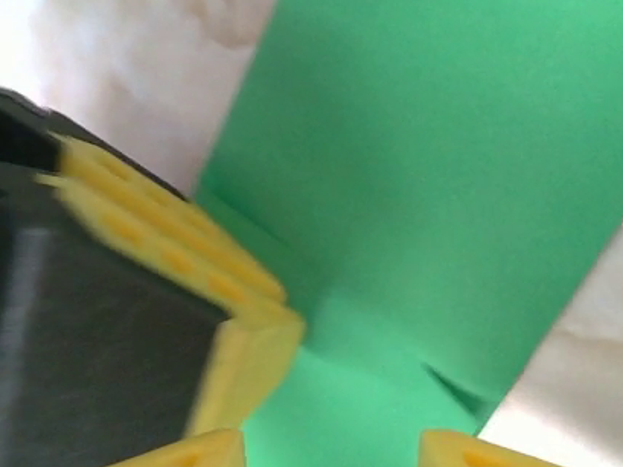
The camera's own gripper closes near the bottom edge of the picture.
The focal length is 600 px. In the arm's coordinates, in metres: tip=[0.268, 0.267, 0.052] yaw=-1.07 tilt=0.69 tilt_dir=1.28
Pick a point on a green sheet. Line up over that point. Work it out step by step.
Green sheet: pixel (500, 35)
Going straight down, the gripper lands at: (428, 397)
Gap right in the image ~ 0.017 m
Gap up in the image ~ 0.075 m
Image right, in the arm's axes = (cos(yaw), sin(yaw)) = (cos(-1.07), sin(-1.07)) = (0.480, -0.877)
Image up, in the arm's axes = (-sin(yaw), cos(yaw)) = (0.877, 0.480)
Move = gap right * image right + gap up * image up = 0.017 * (0.480, -0.877) + 0.075 * (0.877, 0.480) = (0.074, 0.021) m
New position = tip + move = (0.268, 0.267) + (0.074, 0.021) = (0.342, 0.288) m
Length of the move = sqrt(0.074**2 + 0.021**2) = 0.077 m
Lined up to begin with (within 0.02 m)? 0.077 >= 0.02, so no
